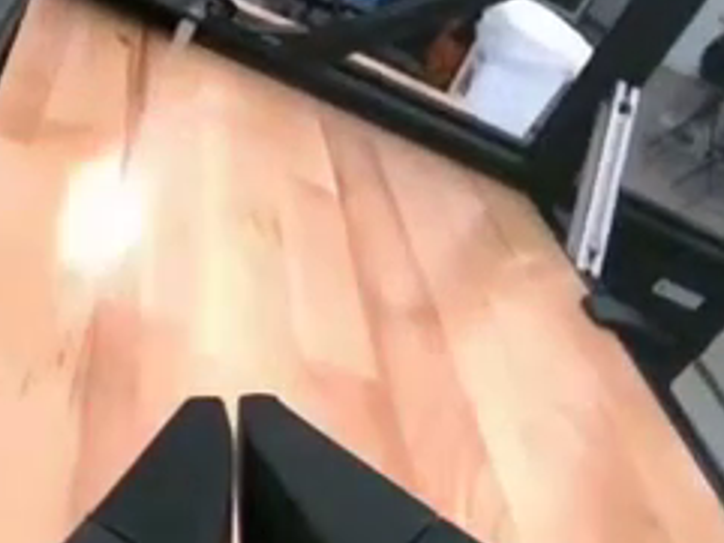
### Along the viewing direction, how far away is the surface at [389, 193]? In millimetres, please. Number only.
648

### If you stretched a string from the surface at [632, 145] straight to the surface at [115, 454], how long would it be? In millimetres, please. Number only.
619

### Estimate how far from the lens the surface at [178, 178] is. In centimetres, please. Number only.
50.1

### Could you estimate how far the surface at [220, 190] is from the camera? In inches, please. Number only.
20.4

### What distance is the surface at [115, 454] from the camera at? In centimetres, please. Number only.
31.0

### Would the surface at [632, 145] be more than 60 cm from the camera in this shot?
yes

